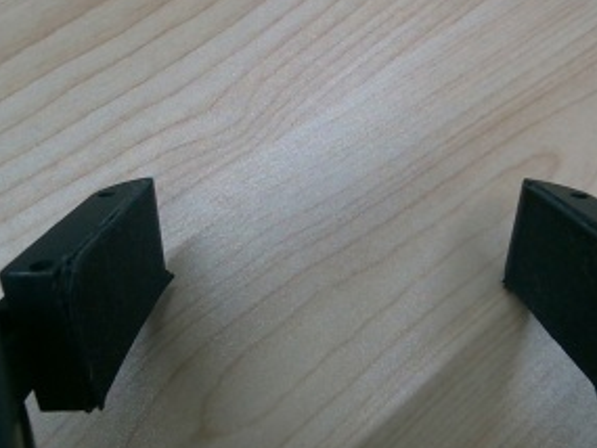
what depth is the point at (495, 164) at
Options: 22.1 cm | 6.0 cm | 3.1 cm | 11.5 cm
11.5 cm
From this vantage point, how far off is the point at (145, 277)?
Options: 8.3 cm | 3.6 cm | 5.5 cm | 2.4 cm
8.3 cm
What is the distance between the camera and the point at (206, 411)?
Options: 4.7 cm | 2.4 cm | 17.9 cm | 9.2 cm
9.2 cm
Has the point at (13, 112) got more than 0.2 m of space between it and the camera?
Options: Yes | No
No
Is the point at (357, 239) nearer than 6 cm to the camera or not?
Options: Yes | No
No
